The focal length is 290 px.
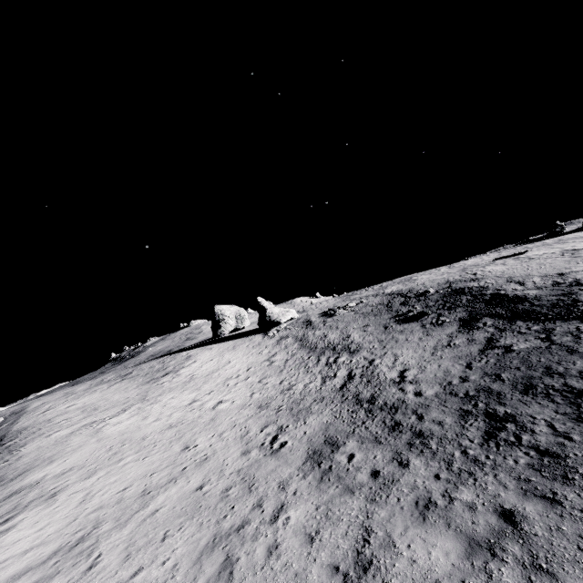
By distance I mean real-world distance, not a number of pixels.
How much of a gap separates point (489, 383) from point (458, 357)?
5.28 m

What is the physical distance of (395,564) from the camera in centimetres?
625

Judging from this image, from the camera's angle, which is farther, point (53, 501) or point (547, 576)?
point (53, 501)

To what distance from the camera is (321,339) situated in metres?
37.1

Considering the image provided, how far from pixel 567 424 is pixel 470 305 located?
2264cm

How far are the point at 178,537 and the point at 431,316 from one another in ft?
95.4

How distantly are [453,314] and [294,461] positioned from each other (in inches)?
922

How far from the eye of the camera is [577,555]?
527cm

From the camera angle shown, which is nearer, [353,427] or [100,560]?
[100,560]

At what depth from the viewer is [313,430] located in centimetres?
1583

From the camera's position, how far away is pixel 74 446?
2025 cm

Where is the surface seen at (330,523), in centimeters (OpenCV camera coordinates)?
(109, 651, 818)

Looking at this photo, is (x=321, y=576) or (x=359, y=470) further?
(x=359, y=470)

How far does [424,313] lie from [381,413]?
64.1 feet

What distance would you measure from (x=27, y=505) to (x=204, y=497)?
939 centimetres

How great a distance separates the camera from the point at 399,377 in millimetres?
20141

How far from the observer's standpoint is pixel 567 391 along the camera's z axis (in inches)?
441

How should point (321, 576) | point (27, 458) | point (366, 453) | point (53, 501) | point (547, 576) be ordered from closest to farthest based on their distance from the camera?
1. point (547, 576)
2. point (321, 576)
3. point (366, 453)
4. point (53, 501)
5. point (27, 458)

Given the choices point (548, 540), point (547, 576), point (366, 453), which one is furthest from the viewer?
point (366, 453)

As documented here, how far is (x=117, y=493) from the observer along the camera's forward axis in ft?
43.8

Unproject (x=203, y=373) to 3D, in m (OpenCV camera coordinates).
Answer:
(-10.40, 9.76, 34.50)

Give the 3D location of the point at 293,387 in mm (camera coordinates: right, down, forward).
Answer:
(195, 8222, 24938)

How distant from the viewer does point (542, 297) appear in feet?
80.2
